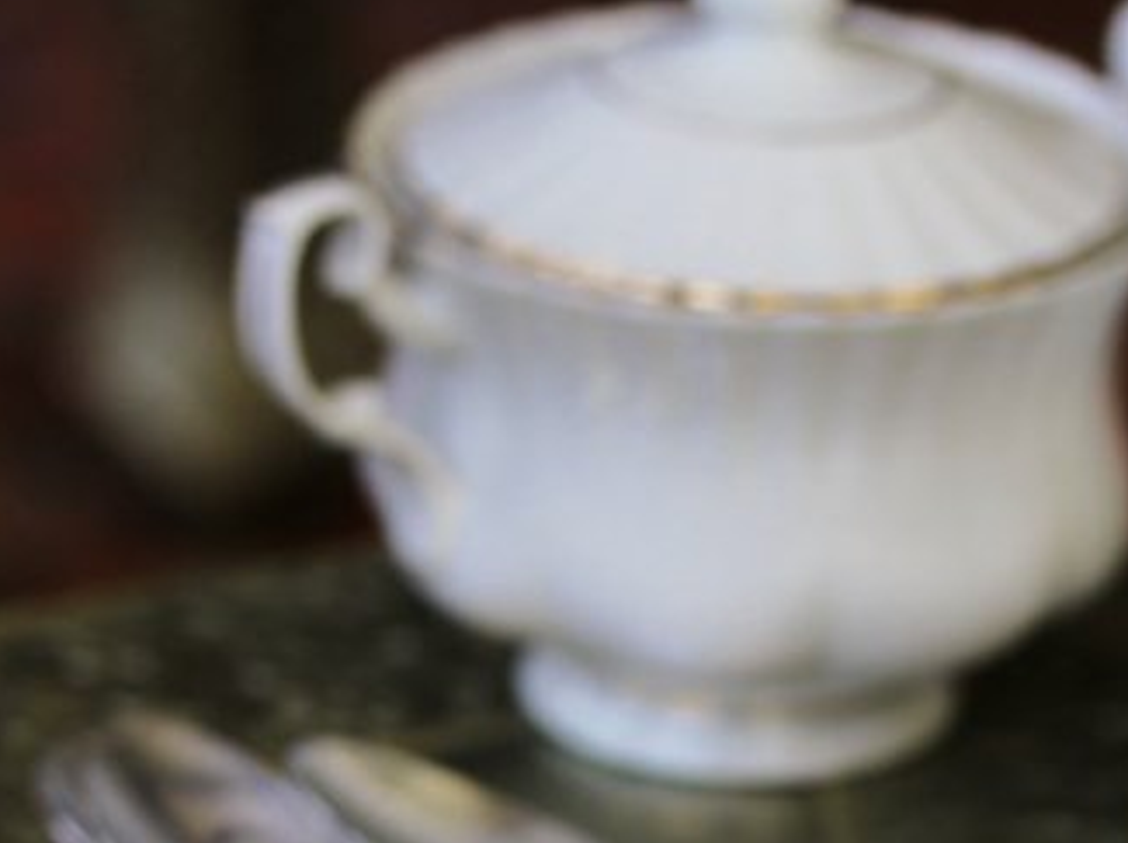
The longest visible dimension of the tureen handle near (x=352, y=282) is 5.6 cm.
The true width of the tureen handle near (x=352, y=282) is 2.6 cm.
The camera sees the tureen handle near (x=352, y=282) at a depth of 69.9 cm.
